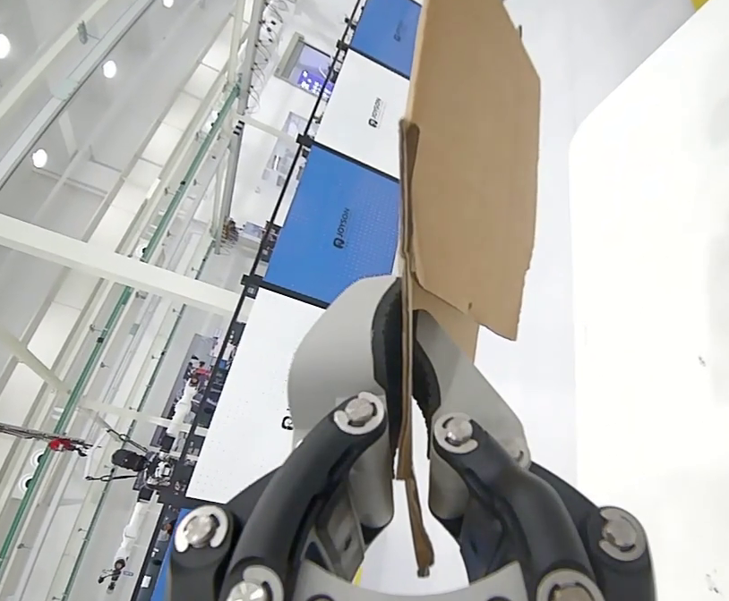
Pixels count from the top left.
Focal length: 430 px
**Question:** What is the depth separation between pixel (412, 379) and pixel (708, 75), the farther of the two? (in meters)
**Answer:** 0.31 metres more distance.

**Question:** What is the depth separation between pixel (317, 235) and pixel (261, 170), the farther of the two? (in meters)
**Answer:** 3.01 metres more distance.

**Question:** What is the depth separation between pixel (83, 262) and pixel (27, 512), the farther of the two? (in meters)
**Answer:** 1.50 metres more distance.

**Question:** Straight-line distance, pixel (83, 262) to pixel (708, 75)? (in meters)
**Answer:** Somewhere around 3.39 metres.

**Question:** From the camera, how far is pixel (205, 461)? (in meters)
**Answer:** The depth is 2.40 metres.

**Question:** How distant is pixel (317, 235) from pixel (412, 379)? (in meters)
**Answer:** Roughly 3.29 metres.

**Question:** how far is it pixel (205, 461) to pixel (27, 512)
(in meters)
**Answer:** ~3.60 metres

